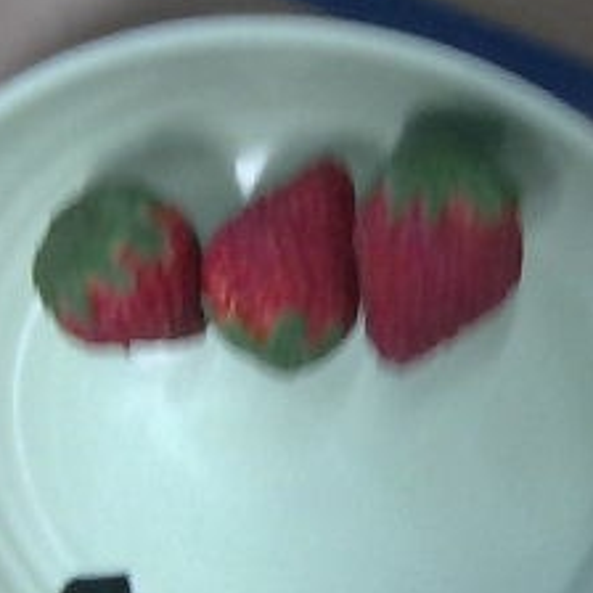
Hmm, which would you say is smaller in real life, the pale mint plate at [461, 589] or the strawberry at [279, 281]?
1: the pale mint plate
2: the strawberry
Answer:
2: the strawberry
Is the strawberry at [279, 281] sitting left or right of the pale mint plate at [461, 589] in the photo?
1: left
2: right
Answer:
1: left
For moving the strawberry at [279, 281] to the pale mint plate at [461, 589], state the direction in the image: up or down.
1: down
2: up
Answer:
1: down
